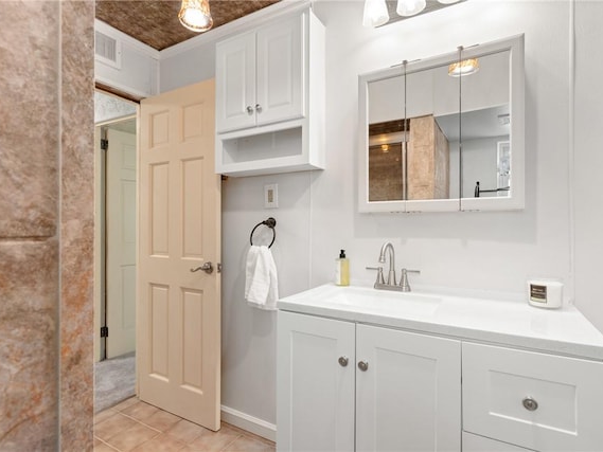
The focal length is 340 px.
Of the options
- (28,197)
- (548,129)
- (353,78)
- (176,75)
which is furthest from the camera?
(176,75)

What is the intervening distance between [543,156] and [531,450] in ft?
3.48

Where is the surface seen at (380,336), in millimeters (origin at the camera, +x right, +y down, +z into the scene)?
(282, 390, 1200)

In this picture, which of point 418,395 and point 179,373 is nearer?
point 418,395

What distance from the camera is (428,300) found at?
1.51 metres

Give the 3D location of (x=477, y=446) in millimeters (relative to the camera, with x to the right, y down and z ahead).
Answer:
(541, 677, 1032)

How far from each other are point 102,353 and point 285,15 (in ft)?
10.4

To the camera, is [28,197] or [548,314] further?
[548,314]

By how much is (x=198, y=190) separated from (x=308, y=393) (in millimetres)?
1382

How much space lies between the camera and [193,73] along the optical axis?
2407mm

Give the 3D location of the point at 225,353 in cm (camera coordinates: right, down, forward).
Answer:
(-49, 83, 223)

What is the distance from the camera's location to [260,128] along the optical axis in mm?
1873

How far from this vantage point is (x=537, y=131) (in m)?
1.37

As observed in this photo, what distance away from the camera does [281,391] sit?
4.69 ft

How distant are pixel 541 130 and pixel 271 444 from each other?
211cm

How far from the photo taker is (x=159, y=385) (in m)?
2.34

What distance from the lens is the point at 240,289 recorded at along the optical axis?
2.19 m

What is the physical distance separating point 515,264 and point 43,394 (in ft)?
5.14

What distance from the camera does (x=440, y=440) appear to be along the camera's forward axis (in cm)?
109

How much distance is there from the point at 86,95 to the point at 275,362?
6.29 feet

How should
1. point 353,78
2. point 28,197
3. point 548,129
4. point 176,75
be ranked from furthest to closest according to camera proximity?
1. point 176,75
2. point 353,78
3. point 548,129
4. point 28,197

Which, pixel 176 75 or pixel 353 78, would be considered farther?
pixel 176 75

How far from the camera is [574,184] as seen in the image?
4.29 ft
